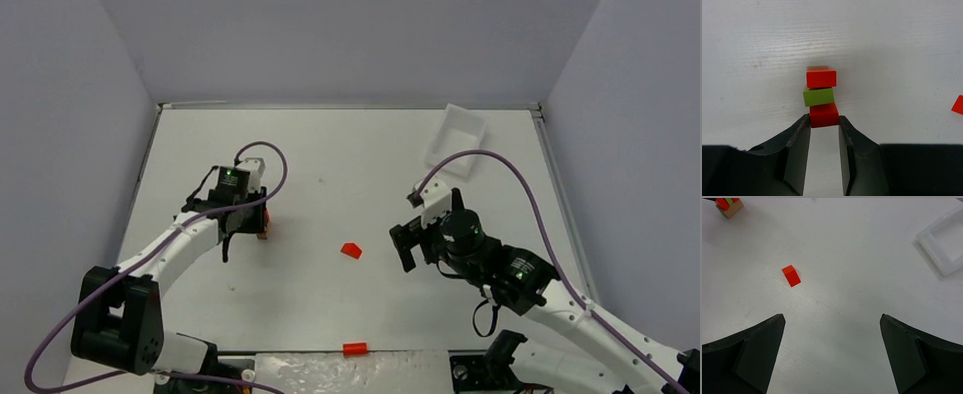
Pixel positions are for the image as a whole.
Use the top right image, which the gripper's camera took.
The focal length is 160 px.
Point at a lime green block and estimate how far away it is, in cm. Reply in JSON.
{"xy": [818, 96], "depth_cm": 13.3}
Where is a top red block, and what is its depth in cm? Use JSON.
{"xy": [824, 115], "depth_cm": 13.9}
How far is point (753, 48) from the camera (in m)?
0.187
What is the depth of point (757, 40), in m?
0.185
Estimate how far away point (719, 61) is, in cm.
18.7
